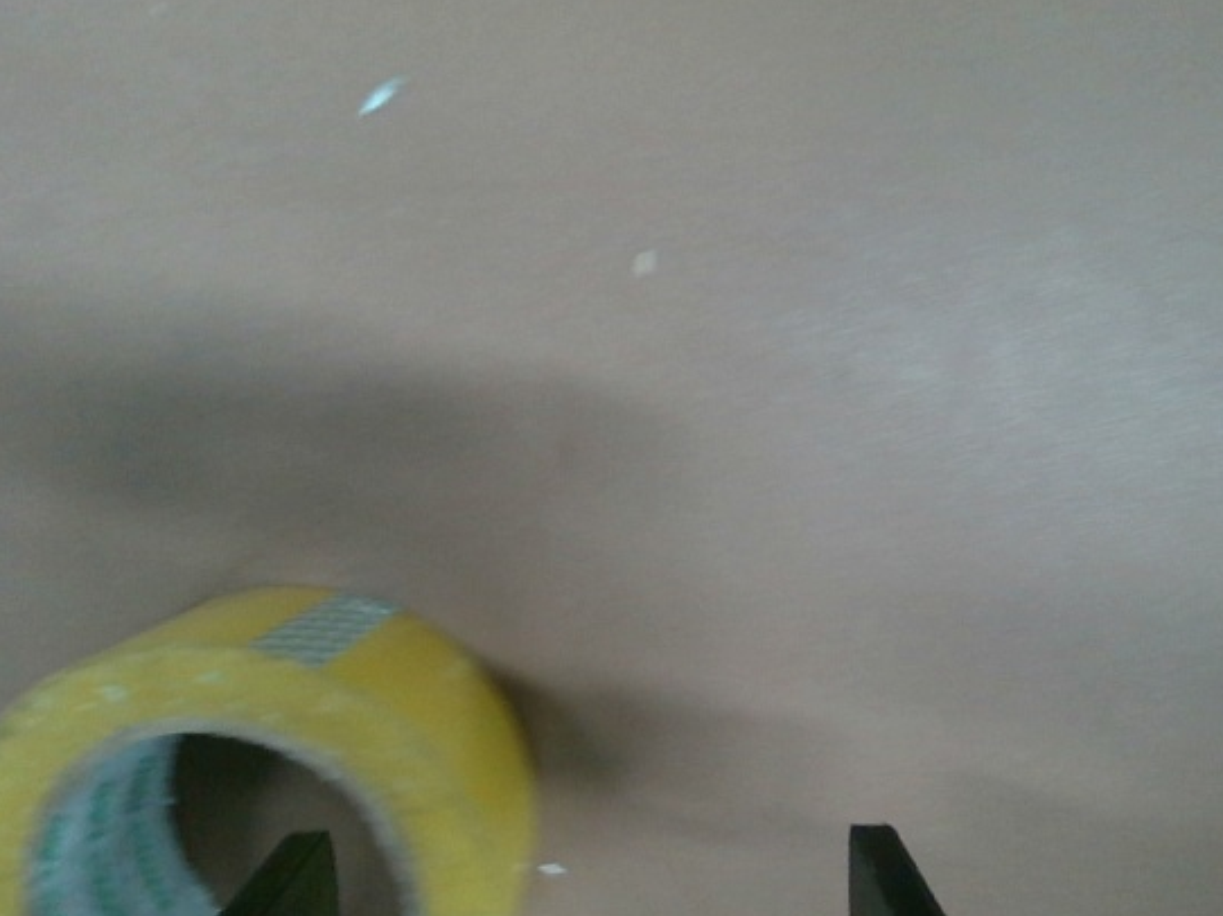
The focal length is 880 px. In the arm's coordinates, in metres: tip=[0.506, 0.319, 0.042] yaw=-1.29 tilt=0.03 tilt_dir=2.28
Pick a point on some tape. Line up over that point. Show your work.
Tape: at (66, 874)
Going straight down, the gripper lands at: (608, 757)
Error right in the image ≈ -0.108 m
Error up in the image ≈ -0.011 m
Image right, in the arm's axes = (cos(yaw), sin(yaw)) = (cos(-1.29), sin(-1.29)) = (0.277, -0.961)
Image up, in the arm's axes = (-sin(yaw), cos(yaw)) = (0.961, 0.277)
Move = error right × image right + error up × image up = -0.108 × (0.277, -0.961) + (-0.011) × (0.961, 0.277) = (-0.040, 0.101) m
Target = tip + move = (0.506, 0.319) + (-0.040, 0.101) = (0.466, 0.420) m
Length of the move = √((-0.040)² + 0.101²) = 0.109 m
Lined up before moving (within 0.02 m)? 0.109 ≥ 0.02, so no
